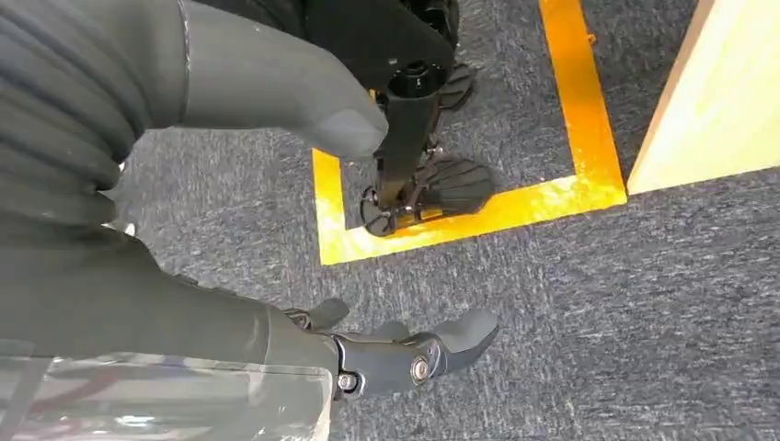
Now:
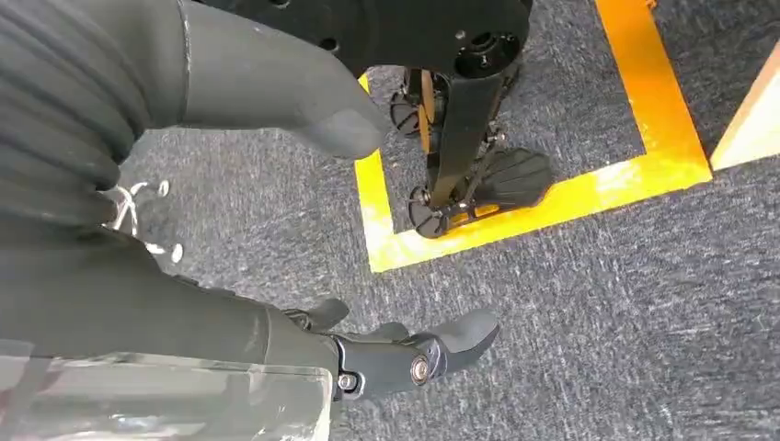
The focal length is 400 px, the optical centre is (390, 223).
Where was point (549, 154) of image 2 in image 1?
[492, 167]
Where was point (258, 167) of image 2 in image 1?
[218, 153]
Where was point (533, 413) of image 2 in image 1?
[458, 404]
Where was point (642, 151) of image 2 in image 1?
[572, 171]
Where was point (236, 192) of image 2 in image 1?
[195, 176]
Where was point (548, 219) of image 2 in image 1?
[486, 226]
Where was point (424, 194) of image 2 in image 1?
[374, 194]
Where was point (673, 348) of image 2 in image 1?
[581, 350]
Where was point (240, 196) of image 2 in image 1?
[198, 180]
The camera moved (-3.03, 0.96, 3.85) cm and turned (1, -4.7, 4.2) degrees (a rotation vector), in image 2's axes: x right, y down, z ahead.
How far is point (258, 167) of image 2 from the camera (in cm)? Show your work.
Match in image 1: (218, 153)
Lens distortion: small
With the camera's turn undone = (218, 153) rotated by (-1, 4.7, -4.2) degrees = (252, 173)
Parallax in x = 252 - 258 = -6 px, too small to triangulate
Depth by eye ≈ 98.5 cm
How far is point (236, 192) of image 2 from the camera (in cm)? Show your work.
Match in image 1: (195, 176)
Lens distortion: small
With the camera's turn undone = (195, 176) rotated by (-1, 4.7, -4.2) degrees = (232, 197)
Parallax in y = 197 - 192 = 5 px, too small to triangulate
Depth by eye ≈ 101.1 cm
